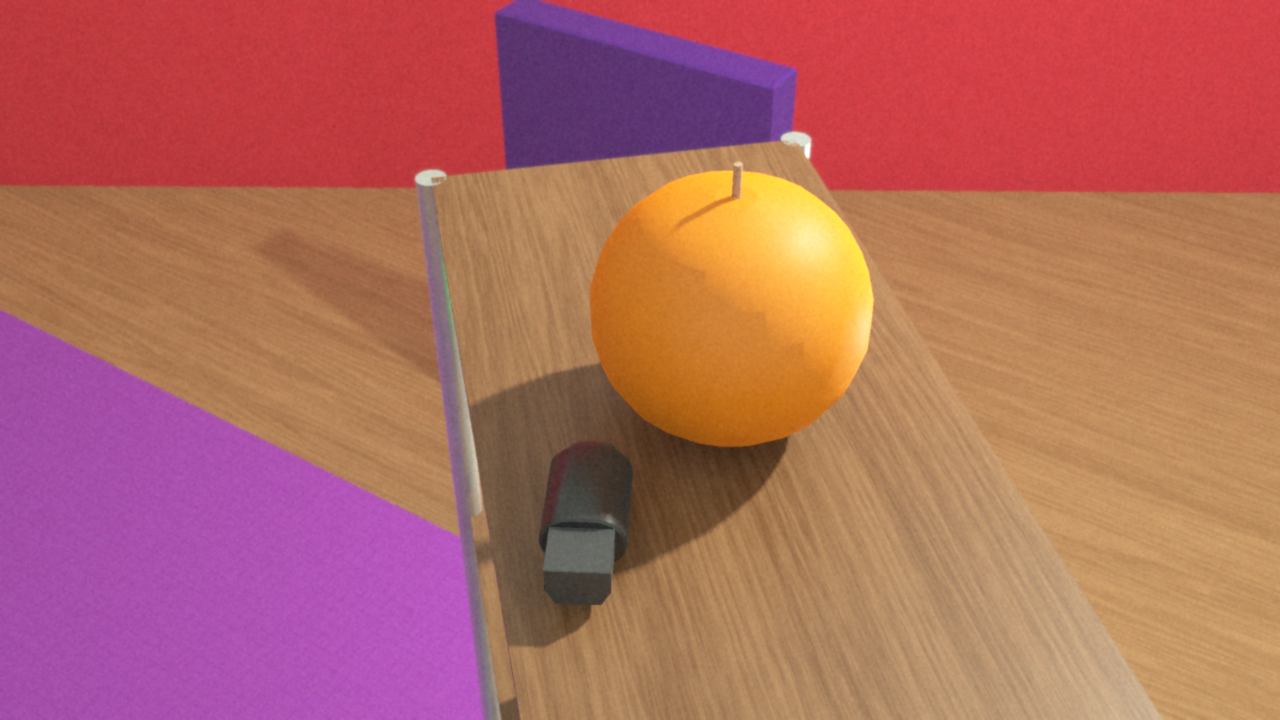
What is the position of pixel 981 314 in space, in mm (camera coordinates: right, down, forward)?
(790, -105, 2944)

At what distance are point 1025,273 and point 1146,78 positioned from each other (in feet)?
1.962

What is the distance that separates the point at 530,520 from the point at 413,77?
9.754ft

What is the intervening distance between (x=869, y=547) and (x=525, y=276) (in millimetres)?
165

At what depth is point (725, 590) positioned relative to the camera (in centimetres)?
33.6

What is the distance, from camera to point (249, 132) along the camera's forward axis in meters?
3.282

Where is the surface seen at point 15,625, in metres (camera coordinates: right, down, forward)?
(-0.509, 0.216, 1.037)

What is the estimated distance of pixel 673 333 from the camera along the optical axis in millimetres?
334

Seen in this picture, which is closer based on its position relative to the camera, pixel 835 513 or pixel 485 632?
pixel 835 513

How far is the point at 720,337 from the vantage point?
1.086 ft

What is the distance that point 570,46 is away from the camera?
1.969 metres

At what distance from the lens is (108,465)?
118.5 cm

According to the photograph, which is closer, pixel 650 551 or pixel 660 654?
pixel 660 654

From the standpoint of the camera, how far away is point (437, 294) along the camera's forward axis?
20.85 inches

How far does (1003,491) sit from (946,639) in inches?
2.34

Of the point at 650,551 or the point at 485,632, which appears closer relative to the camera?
the point at 650,551

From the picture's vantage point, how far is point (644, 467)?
372 millimetres
